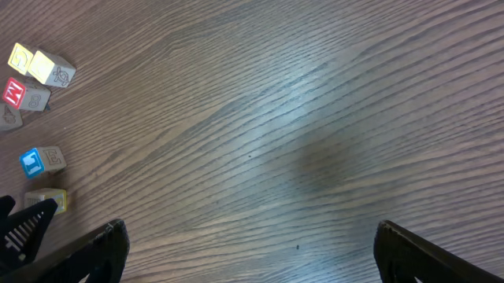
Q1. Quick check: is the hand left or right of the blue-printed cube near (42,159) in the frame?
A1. right

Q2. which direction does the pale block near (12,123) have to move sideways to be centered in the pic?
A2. right

